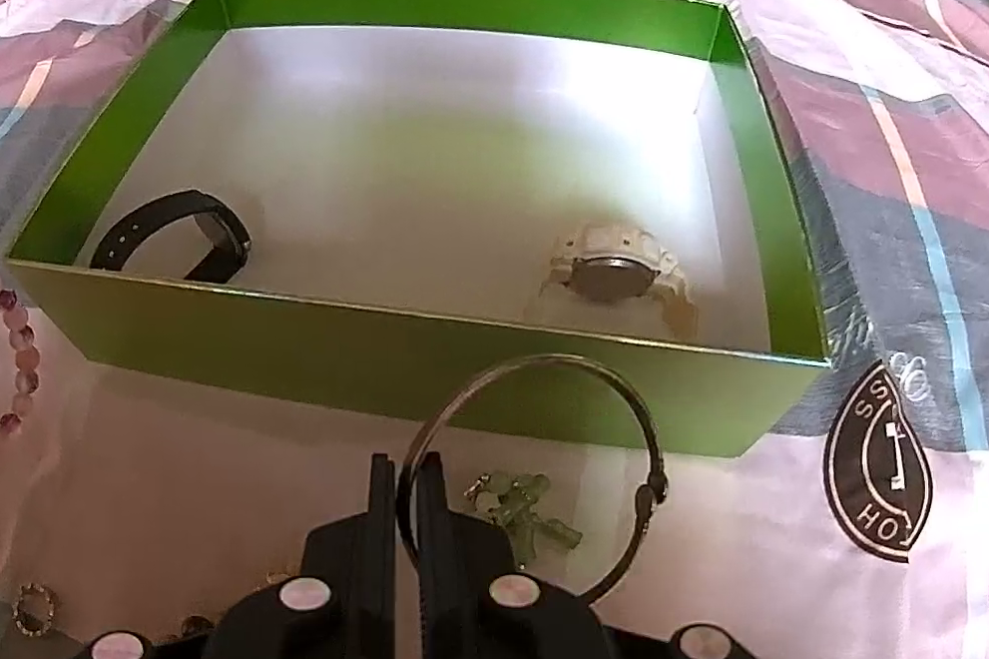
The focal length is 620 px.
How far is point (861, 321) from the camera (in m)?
0.206
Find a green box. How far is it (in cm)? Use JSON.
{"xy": [294, 347], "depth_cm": 19.1}
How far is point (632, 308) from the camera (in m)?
0.223
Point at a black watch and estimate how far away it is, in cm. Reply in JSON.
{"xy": [222, 226], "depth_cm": 24.4}
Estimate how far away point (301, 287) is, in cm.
25.9
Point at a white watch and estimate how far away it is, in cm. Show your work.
Position in the image: (605, 263)
Opposite edges: (621, 301), (649, 232)
Span in pixels = √((649 - 621)² + (301 - 232)²) = 74 px
Real span ≈ 2.7 cm
Distance = focal length · real span / span in pixels = 620 · 2.7 / 74 = 22.6 cm
